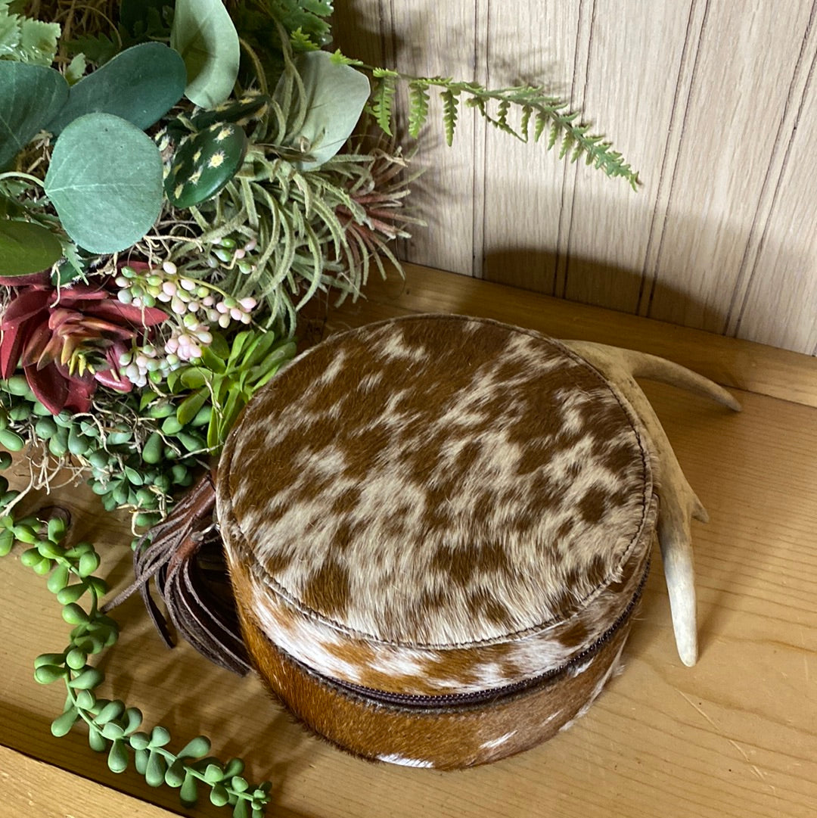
Distance from the deer antler at x=666, y=471 to pixel x=464, y=54, in centimeters? Roughly is fine. Format: JSON Answer: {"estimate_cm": 21}
If you stretched a string from the zipper at x=481, y=695 straight to pixel x=632, y=62, how long would it be, in centimeters? Roughly is fine. Format: JSON Answer: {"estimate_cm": 27}
Give an estimate of the distance between the leather fringe tassel at x=190, y=580 and the green fern frond at x=502, y=118. Measure in centimeters. Roughly is fine. Format: JSON Answer: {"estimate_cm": 24}
How far is the zipper at x=481, y=695 from me, looking through this camera, in centimeters? Roughly is fine. Format: JSON Answer: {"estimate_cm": 47}
For this image, determine the depth of the round cowhide jewelry box at x=436, y=538. Measure in centimeters. Roughly is fine. Format: JSON Answer: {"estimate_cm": 47}
Is the gap between the camera and the green fern frond at x=502, y=118 smaller than 120 cm? Format: JSON Answer: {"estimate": true}
Depth of the leather fringe tassel at x=190, y=580 from the viewer, in centimeters? Roughly is fine. Format: JSON Answer: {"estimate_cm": 53}
The deer antler at x=666, y=471 — depth, in centimeters? Roughly is fine. Format: JSON Answer: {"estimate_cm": 52}
